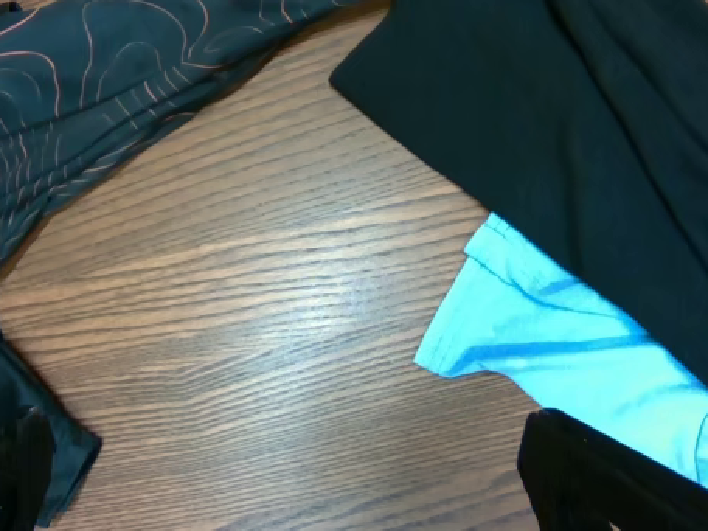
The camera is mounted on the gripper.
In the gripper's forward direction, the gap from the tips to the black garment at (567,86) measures 23.7 cm.
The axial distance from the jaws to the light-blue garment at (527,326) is 17.1 cm.
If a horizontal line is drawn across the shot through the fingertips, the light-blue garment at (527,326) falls above it.
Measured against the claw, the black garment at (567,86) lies right.
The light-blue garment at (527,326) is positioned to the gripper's right.
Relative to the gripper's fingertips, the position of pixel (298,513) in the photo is lower.
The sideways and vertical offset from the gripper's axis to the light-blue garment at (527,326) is 13.6 cm right and 8.7 cm down.
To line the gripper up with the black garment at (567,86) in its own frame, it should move 16.4 cm right and 3.6 cm up.
